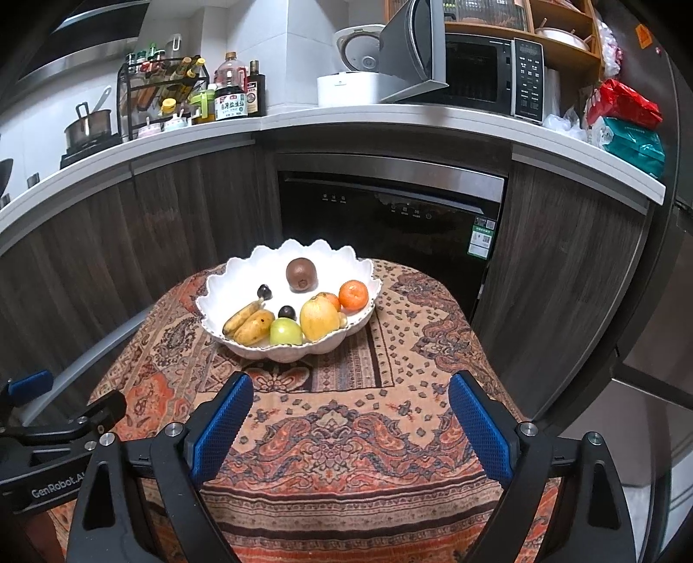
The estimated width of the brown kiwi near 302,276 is 5.3 centimetres.
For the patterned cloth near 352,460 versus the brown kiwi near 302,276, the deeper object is the brown kiwi.
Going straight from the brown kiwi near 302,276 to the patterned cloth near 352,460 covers 30.9 centimetres.
